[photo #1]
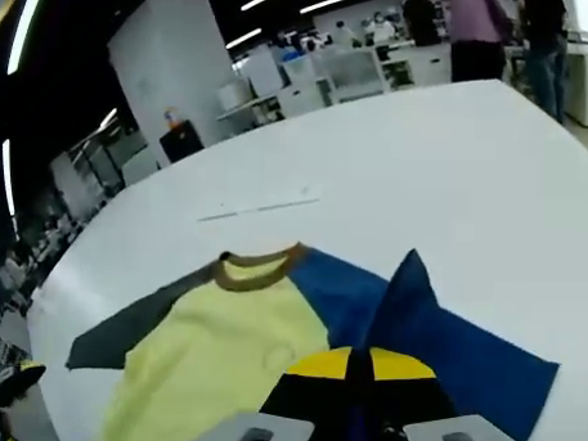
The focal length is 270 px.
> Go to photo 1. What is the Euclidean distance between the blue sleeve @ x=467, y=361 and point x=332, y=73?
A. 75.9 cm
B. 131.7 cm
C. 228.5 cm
C. 228.5 cm
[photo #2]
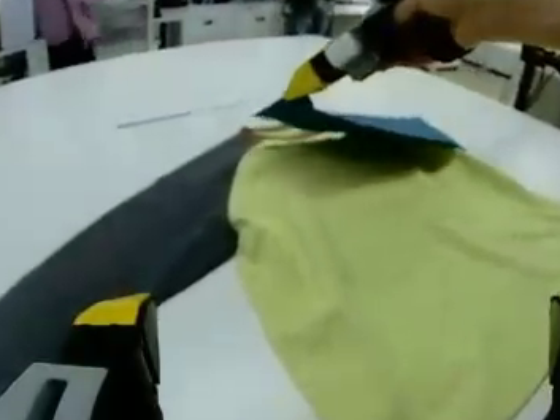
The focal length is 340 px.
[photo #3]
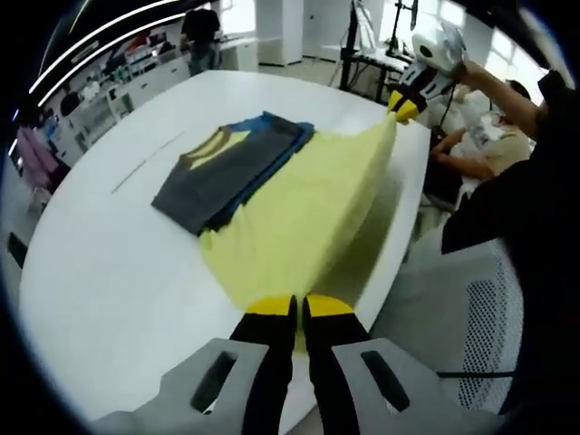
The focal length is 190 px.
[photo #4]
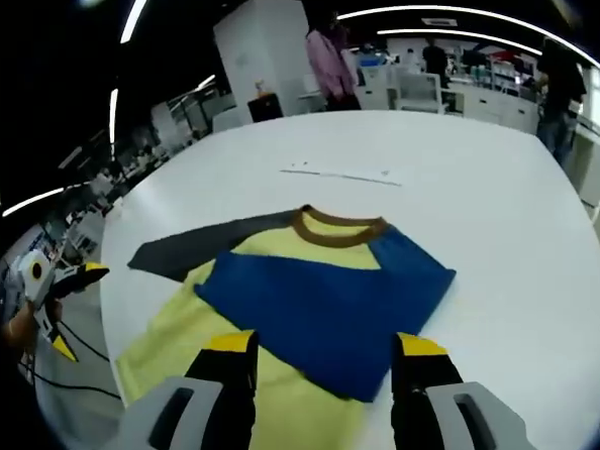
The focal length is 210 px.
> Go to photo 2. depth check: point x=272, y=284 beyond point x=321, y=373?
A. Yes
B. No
A. Yes
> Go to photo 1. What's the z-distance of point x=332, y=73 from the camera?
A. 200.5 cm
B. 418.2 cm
A. 200.5 cm
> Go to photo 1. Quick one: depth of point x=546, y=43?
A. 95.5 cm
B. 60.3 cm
A. 95.5 cm
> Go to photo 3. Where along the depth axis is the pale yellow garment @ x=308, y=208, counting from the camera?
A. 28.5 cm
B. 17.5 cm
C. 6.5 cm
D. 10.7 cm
A. 28.5 cm
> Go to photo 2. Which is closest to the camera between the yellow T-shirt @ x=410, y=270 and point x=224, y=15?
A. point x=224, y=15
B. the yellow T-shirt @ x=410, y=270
B. the yellow T-shirt @ x=410, y=270
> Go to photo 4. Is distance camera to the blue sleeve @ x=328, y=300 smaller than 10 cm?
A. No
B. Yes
A. No
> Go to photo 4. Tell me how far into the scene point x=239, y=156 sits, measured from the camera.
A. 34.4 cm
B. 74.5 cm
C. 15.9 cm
B. 74.5 cm
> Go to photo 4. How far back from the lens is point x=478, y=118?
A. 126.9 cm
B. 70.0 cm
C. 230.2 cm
A. 126.9 cm
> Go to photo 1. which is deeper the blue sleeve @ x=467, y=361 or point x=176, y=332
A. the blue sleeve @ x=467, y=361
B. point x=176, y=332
B. point x=176, y=332
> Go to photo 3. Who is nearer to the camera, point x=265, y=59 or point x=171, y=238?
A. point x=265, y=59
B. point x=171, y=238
B. point x=171, y=238
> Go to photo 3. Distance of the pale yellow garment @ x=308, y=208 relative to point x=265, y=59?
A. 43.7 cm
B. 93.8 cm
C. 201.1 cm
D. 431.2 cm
D. 431.2 cm
